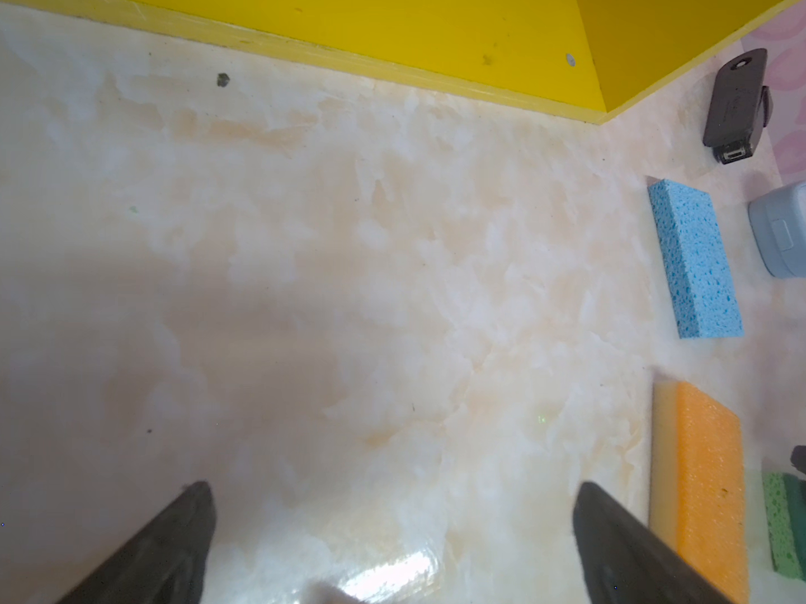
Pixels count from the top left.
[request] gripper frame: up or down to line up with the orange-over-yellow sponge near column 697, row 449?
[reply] down
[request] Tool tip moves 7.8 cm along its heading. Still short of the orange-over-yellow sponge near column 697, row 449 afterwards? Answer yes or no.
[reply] yes
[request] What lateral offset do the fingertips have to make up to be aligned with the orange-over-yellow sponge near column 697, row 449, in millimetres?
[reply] 194 mm right
